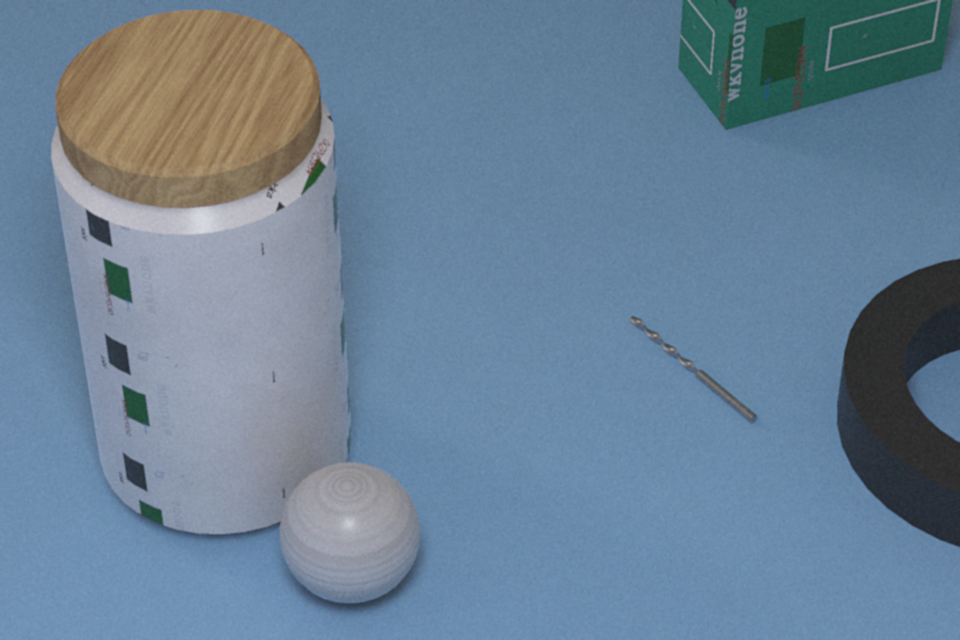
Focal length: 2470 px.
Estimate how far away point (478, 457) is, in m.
0.806
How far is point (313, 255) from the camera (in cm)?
71.8
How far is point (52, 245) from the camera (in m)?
0.880
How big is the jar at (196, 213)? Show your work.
Real size ≈ 16.5 cm
Endpoints: (185, 10), (215, 533)
Apparent size = √((215 − 185)² + (533 − 10)²) = 524 px
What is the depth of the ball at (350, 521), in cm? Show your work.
Real size ≈ 4.2 cm
Endpoints: (350, 462), (350, 602)
Apparent size = 602 − 462 = 140 px
Depth = focal length × real size / apparent size = 2470 × 4.2 / 140 = 74.1 cm
